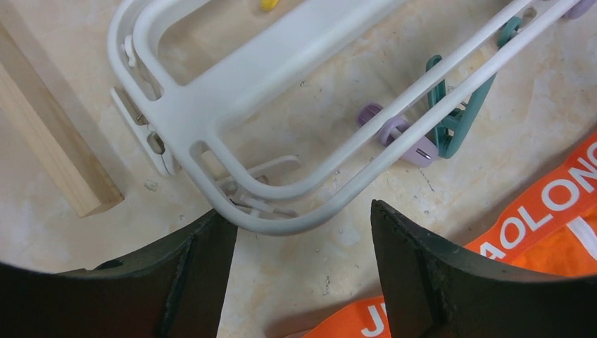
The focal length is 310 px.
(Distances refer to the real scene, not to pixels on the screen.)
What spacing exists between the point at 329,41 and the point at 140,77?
0.266ft

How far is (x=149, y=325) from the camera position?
6.6 centimetres

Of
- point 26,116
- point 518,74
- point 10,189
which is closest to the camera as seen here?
point 26,116

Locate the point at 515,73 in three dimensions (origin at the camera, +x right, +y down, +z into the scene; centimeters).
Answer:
(13.5, -6.1, 19.1)

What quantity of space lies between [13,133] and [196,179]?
126mm

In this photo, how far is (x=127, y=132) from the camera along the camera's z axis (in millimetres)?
167

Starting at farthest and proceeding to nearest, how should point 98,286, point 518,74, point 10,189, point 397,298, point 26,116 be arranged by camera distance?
point 518,74
point 10,189
point 26,116
point 397,298
point 98,286

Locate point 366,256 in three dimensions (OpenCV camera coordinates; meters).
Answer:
(0.038, 0.052, 0.181)

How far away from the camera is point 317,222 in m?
0.111

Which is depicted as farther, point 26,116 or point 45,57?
point 45,57

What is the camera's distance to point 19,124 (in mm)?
140

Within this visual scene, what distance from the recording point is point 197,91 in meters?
0.123

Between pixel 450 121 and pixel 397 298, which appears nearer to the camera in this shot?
pixel 397 298

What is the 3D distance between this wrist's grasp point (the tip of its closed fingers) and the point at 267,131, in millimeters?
53

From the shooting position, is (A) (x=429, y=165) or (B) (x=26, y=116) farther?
(A) (x=429, y=165)

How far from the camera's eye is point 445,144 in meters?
0.173

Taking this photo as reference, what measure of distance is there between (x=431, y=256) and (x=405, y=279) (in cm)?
2.2

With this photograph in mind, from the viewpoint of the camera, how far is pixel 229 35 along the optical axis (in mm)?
173

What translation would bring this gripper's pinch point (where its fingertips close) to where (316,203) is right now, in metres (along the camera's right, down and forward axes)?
(0.008, 0.001, 0.029)

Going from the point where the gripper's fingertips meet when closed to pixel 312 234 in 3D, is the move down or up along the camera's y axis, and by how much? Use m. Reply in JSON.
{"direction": "down", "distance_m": 0.019}

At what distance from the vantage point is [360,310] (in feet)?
0.569

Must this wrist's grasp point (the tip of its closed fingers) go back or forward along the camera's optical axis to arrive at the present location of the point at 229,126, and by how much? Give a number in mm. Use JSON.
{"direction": "back", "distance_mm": 25}

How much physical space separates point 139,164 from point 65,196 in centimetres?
3.7

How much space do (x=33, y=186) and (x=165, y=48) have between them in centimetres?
10.3

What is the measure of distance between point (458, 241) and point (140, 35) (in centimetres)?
20.1

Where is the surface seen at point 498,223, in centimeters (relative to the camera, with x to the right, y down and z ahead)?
(11.4, 3.2, 17.7)

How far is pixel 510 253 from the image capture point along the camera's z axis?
0.590ft
